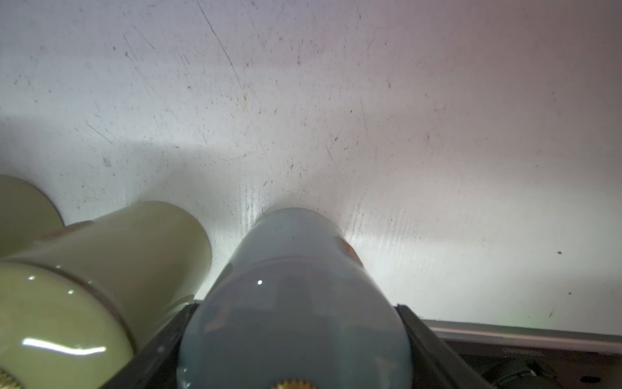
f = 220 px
<question>Is it the spot at [252, 26] or the spot at [456, 327] that's farther from the camera?</question>
<answer>spot at [456, 327]</answer>
<question>Let me know whether the spot at [492, 302] is farther from the camera than 410 mm.</question>
<answer>No</answer>
<question>From where this photo was taken, how far away is the spot at [444, 377] in millimeters?</question>
<answer>66</answer>
<question>Tell me the distance from the viewpoint to the spot at [136, 289]. Use millimeters.</question>
<answer>99</answer>
<question>Camera distance of the spot at [63, 202] in millimeters?</question>
<answer>161</answer>
<question>Distance from the spot at [136, 289] to the spot at [544, 64] in millimeters?</question>
<answer>256</answer>
<question>Estimate the camera's range to the spot at [544, 64]. Use millimeters.</question>
<answer>135</answer>
